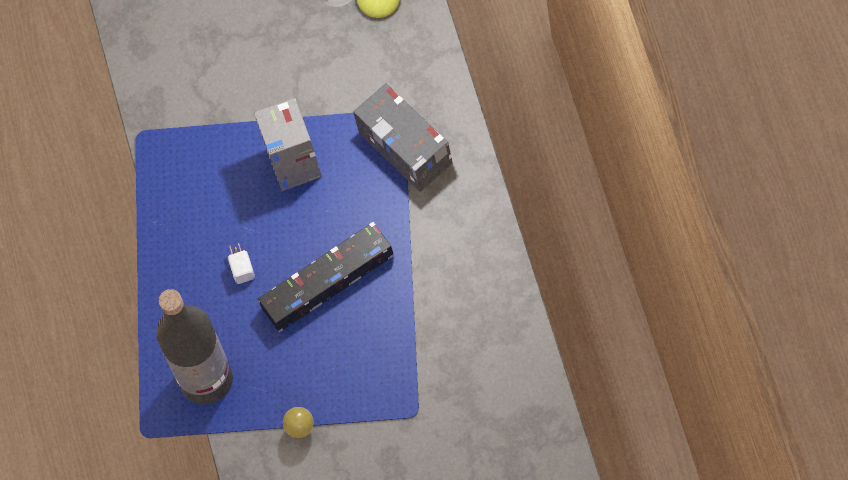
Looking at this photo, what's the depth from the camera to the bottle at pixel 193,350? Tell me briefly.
Estimated at 446 centimeters.
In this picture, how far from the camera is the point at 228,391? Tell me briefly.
464 centimeters, roughly.
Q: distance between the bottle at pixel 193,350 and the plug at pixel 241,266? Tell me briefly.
Looks like 25 centimeters.
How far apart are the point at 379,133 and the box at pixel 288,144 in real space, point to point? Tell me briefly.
Roughly 14 centimeters.
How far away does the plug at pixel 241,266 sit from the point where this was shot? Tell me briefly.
It's about 468 centimeters away.
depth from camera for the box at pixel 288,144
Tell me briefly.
About 464 centimeters from the camera.
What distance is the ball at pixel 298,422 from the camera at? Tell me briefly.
That's 457 centimeters.
